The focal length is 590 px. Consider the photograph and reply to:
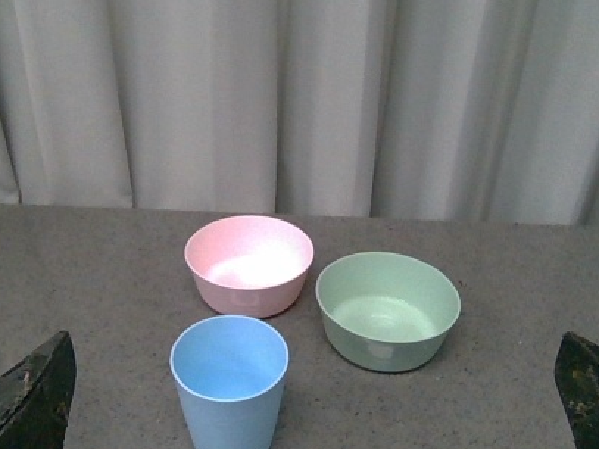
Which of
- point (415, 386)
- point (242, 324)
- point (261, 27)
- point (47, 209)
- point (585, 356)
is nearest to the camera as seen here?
point (585, 356)

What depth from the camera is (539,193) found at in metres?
0.720

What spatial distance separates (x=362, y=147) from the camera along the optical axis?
0.661 m

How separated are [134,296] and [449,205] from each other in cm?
38.2

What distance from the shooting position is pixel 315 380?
47.7 centimetres

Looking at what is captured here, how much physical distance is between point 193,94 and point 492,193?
386 mm

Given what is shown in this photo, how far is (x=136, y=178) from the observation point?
69.6cm

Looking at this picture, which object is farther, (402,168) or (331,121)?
(402,168)

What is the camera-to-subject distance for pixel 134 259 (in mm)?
609

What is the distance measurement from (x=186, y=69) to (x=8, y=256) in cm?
27.5

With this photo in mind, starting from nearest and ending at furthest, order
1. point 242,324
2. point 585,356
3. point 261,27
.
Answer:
point 585,356 → point 242,324 → point 261,27

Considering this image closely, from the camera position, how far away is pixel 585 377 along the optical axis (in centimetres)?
9.6

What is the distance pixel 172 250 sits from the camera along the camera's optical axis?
2.054 feet

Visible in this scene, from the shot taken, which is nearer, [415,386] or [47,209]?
[415,386]

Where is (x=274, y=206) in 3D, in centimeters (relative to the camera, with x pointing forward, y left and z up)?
(71.8, 3.2, 2.2)

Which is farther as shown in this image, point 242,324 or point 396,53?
point 396,53

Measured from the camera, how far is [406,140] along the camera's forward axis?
690mm

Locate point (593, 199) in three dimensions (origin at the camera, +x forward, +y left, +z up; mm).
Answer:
(733, -355, 31)

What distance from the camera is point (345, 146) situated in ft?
2.174

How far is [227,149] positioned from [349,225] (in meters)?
0.168

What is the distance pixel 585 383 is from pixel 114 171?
0.638 metres

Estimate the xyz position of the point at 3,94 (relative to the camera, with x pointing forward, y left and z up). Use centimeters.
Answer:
(63.7, 33.6, 14.7)

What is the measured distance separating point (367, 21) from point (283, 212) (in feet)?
0.843
